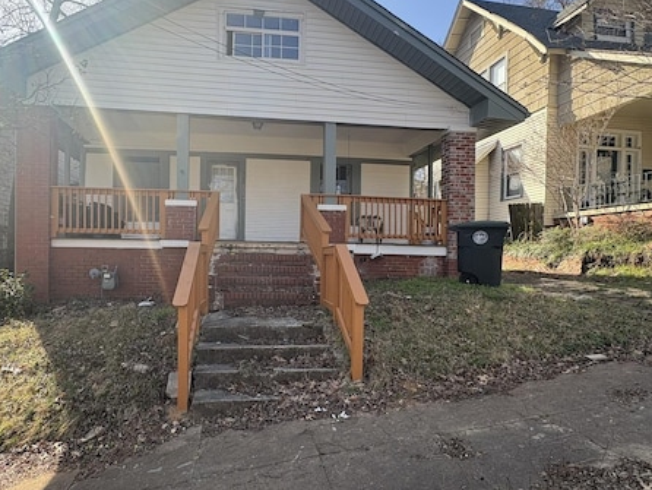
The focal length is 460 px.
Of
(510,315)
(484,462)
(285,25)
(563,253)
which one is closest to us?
(484,462)

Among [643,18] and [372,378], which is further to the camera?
[643,18]

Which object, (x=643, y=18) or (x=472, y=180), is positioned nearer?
(x=643, y=18)

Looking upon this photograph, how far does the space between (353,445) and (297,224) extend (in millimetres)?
9677

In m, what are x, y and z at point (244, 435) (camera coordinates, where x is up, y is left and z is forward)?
(-1.74, 0.75, 4.08)

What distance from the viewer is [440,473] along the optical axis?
344 centimetres

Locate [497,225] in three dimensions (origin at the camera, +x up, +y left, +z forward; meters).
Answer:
(0.35, -3.20, 9.03)

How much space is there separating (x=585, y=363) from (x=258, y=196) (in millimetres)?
9095

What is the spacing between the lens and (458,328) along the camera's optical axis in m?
6.46

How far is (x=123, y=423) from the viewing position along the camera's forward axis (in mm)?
4262

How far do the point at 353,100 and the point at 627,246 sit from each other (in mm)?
8388

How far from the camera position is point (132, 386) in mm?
4693

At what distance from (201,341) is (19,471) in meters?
2.31

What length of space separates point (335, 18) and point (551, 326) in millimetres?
7729

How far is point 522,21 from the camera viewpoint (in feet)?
61.1

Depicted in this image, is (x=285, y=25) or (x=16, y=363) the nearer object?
(x=16, y=363)

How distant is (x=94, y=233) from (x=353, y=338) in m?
5.77

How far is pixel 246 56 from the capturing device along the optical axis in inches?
387

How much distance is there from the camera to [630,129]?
17238mm

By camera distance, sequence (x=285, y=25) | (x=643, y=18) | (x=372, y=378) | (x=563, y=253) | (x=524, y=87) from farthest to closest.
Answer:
(x=524, y=87) → (x=563, y=253) → (x=285, y=25) → (x=643, y=18) → (x=372, y=378)

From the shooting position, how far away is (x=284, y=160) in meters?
13.0

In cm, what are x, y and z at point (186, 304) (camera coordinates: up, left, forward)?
(-62, 146, 461)

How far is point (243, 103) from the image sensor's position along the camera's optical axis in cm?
972
